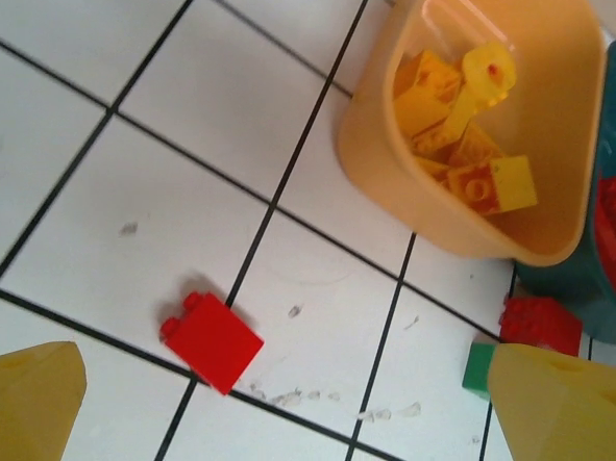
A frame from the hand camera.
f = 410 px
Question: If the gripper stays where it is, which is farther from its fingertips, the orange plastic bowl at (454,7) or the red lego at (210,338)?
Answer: The orange plastic bowl

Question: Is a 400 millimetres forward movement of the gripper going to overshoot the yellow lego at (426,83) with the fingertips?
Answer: Yes

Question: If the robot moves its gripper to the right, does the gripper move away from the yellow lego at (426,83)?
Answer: No

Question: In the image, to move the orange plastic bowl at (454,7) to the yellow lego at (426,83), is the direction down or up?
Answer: Down

